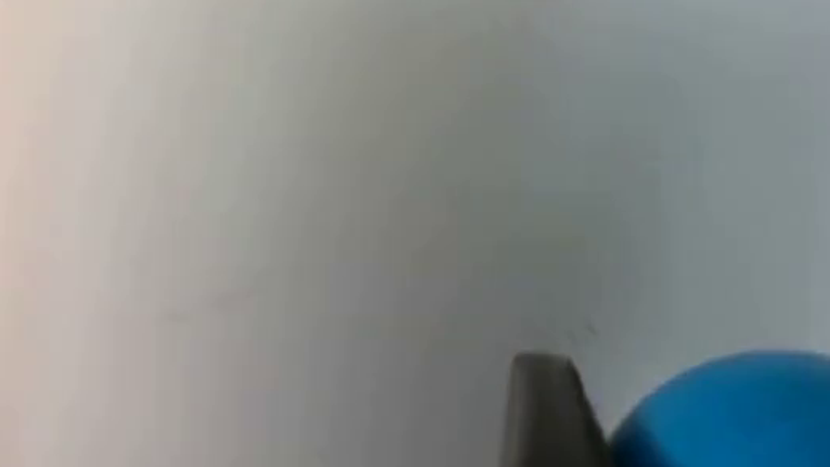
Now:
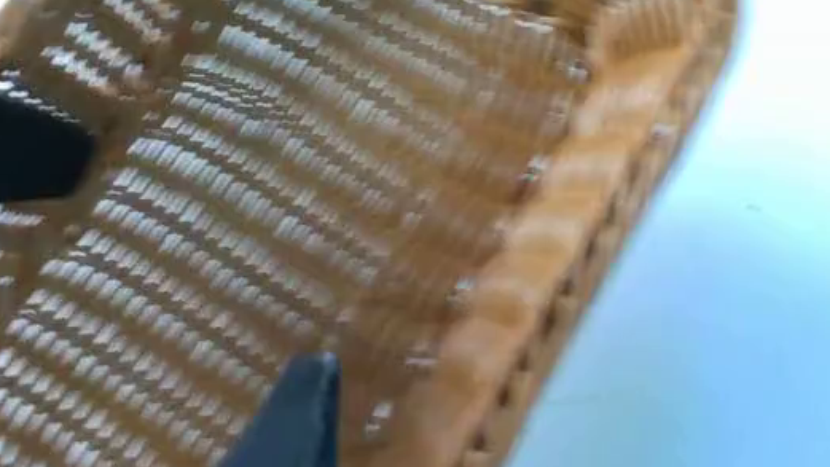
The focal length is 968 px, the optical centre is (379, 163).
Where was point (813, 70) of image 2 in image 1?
out of view
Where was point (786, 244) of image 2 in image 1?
out of view
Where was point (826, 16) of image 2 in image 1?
out of view
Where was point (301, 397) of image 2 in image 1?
on the gripper
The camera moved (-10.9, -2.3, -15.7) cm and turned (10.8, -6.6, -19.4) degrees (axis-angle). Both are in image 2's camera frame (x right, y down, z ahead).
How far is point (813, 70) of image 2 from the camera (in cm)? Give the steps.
Match in image 1: out of view, so can't triangulate
Depth by eye: about 42.4 cm
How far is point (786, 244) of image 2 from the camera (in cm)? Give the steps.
Match in image 1: out of view, so can't triangulate
Depth by eye: about 40.3 cm
